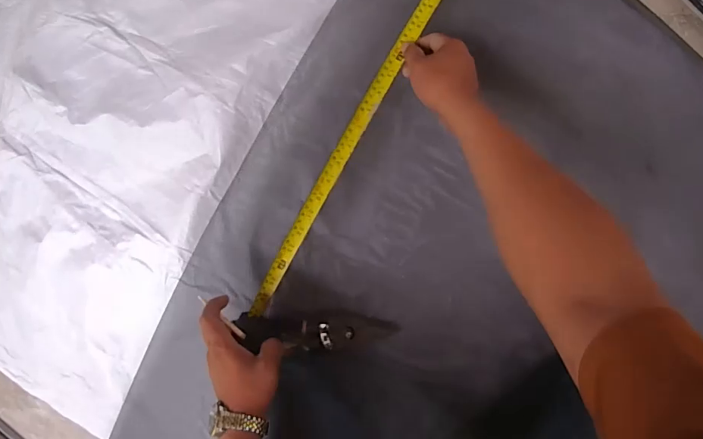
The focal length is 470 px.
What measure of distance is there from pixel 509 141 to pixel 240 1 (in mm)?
423

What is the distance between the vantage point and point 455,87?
45.4cm

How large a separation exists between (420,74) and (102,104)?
467mm

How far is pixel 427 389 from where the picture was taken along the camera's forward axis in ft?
2.230

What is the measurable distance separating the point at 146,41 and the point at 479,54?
485 mm

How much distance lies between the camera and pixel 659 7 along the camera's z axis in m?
0.574

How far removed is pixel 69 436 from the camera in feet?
2.385

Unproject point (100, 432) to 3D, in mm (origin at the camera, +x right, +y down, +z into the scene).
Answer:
(-470, 409, 715)

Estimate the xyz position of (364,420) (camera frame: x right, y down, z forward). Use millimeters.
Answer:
(16, 300, 646)

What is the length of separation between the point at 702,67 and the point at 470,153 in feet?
1.728

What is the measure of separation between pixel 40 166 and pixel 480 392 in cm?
79.3

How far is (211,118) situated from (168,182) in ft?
0.366

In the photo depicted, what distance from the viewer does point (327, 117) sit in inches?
23.77

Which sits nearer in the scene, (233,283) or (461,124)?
(461,124)

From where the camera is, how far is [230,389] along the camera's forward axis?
48.8 centimetres

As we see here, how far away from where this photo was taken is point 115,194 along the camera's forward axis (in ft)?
2.079

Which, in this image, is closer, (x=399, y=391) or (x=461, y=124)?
(x=461, y=124)

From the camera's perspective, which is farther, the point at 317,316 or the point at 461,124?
the point at 317,316

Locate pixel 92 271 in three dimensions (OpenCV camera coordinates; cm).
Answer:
(-40.7, 9.0, 64.8)

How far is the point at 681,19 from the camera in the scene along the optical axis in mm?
574

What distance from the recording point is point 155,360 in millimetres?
671
